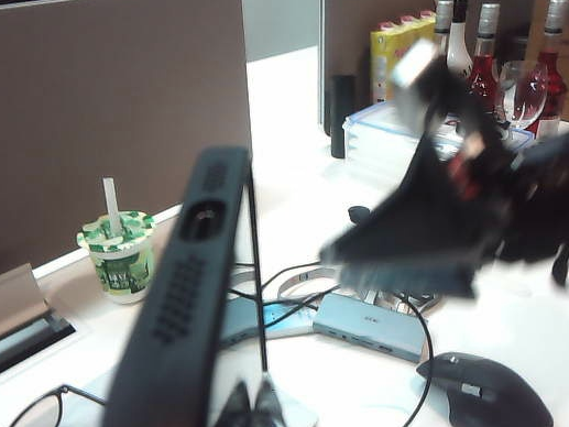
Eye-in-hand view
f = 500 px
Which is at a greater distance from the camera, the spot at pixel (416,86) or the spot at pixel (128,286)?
The spot at pixel (128,286) lies farther out.
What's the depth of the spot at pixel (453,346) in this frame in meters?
0.559 meters or so.
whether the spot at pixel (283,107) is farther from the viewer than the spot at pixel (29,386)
yes
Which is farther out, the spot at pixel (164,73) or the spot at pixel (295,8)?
The spot at pixel (295,8) sits farther back.
